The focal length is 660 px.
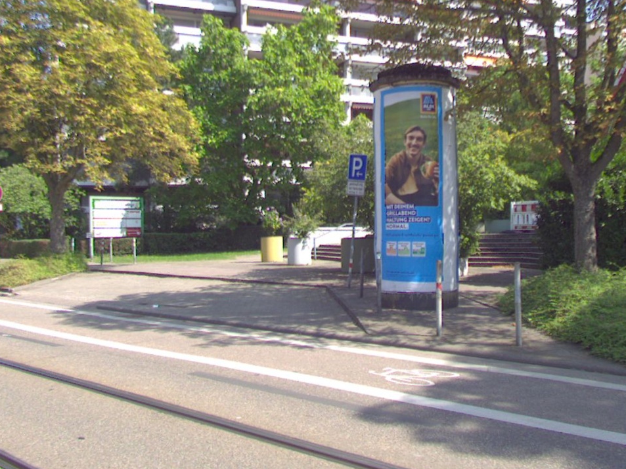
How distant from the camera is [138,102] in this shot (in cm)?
2149

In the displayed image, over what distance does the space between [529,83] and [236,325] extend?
253 inches

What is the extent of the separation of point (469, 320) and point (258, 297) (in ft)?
20.7

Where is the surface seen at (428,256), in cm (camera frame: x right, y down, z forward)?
(199, 36, 1119)

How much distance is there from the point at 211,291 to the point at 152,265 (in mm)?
11068

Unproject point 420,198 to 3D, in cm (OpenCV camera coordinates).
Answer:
(186, -60, 1124)

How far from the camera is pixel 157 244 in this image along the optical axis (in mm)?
33454

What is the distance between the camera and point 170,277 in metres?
20.7

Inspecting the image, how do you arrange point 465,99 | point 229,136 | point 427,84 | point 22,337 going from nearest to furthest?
point 22,337
point 427,84
point 465,99
point 229,136

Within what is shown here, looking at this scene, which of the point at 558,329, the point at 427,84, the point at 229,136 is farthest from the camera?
the point at 229,136

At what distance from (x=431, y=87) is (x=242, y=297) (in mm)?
6671

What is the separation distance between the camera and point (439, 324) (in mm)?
9852

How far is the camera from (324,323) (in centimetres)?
1087

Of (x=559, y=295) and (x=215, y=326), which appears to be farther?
(x=215, y=326)

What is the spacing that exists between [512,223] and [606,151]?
1291cm

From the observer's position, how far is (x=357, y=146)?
53.2ft

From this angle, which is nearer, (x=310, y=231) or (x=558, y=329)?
(x=558, y=329)

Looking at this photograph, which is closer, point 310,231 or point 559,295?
point 559,295

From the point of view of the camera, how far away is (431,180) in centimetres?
1124

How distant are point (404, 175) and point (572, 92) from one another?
301 centimetres

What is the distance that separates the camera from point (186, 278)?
20093 millimetres

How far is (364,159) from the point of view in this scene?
1485 centimetres

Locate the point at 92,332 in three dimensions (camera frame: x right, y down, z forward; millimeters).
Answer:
(-3465, 1505, 10531)
